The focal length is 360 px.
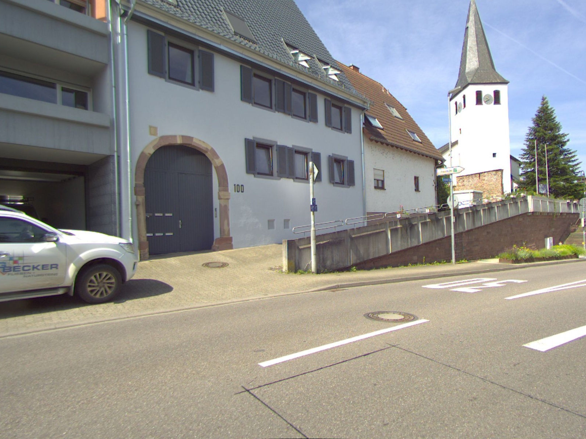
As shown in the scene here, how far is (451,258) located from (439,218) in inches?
75.3

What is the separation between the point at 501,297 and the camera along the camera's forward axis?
7401mm

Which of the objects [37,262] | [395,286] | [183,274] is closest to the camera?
[37,262]

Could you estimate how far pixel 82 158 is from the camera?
11.6m

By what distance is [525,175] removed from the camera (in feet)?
166

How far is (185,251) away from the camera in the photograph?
507 inches

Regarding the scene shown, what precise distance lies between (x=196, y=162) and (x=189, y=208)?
1.68m

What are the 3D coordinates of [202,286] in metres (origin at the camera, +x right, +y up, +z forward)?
(-2.14, -1.52, 8.62)

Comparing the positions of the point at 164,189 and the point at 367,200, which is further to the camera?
the point at 367,200

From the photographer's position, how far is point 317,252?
11521 mm

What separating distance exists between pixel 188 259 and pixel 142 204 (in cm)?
219

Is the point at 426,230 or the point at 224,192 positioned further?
the point at 426,230

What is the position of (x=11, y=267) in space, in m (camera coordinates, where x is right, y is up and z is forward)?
(-4.68, -0.77, 6.21)

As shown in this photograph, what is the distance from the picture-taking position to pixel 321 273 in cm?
1046

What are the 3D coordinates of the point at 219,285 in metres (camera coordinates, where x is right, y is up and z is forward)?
(-1.77, -1.53, 8.79)

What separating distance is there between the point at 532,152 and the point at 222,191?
173 feet

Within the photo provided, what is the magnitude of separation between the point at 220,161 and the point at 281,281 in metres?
6.16

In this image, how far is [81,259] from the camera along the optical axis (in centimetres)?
690

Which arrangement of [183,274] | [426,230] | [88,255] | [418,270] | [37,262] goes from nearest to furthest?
1. [37,262]
2. [88,255]
3. [183,274]
4. [418,270]
5. [426,230]

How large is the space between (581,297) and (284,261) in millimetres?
7213

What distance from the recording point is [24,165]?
11.5 metres

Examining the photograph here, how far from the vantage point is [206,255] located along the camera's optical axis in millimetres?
12338

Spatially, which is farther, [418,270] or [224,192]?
[224,192]
